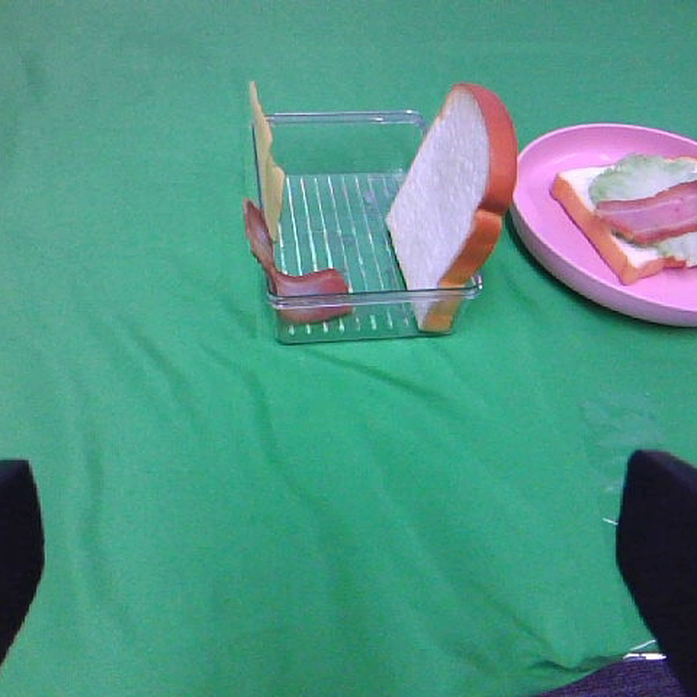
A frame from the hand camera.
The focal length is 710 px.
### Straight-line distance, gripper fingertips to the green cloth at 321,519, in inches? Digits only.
11

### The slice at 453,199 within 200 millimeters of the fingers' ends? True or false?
false

